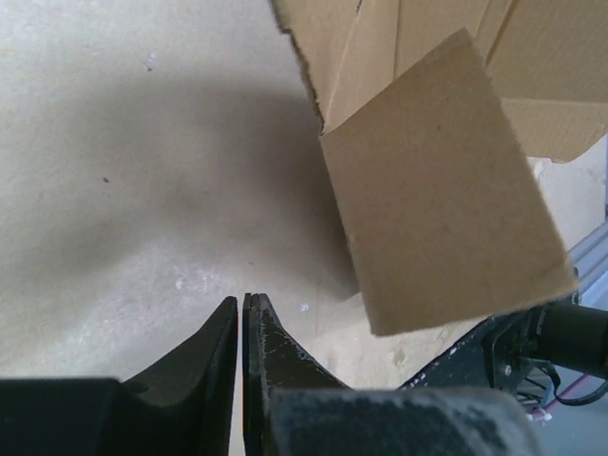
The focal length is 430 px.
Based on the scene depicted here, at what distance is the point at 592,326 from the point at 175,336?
37.7 centimetres

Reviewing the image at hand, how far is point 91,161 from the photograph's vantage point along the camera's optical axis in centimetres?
16.4

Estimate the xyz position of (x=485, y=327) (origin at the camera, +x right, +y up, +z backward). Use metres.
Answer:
(0.162, -0.089, -0.396)

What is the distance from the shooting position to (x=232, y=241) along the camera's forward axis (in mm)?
212

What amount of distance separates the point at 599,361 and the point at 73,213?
42.5 cm

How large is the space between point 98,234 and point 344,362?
6.92 inches

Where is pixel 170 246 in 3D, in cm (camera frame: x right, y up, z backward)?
(-6.1, -0.9, -19.0)

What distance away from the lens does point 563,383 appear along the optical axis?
1.490 feet

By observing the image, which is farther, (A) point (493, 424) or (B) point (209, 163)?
(B) point (209, 163)

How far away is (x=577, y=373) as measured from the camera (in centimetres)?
43.6

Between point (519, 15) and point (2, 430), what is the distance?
0.809 feet

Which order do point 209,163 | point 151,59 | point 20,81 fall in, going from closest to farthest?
point 20,81, point 151,59, point 209,163

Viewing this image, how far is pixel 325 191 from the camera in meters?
0.25

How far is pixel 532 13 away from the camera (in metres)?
0.21

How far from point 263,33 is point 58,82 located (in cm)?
10.3

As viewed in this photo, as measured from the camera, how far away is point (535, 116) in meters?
0.26

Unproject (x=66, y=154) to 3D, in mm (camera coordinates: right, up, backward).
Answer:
(-92, 28, -158)

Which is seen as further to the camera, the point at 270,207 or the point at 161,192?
the point at 270,207

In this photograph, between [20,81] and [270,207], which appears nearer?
[20,81]

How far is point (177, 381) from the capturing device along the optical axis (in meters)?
0.08

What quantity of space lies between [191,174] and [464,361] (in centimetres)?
29.7

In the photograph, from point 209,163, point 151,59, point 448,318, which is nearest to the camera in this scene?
point 448,318

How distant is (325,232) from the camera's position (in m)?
0.25
